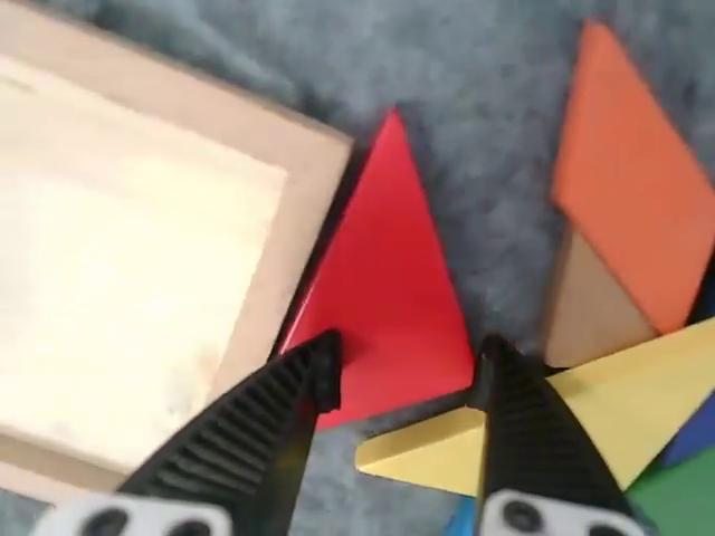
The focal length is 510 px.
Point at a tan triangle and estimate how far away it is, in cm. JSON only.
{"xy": [594, 321], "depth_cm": 11.5}
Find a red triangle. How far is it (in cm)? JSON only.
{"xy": [381, 287], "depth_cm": 11.2}
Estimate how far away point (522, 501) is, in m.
0.073
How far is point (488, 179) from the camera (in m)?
0.111
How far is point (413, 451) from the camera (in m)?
0.129
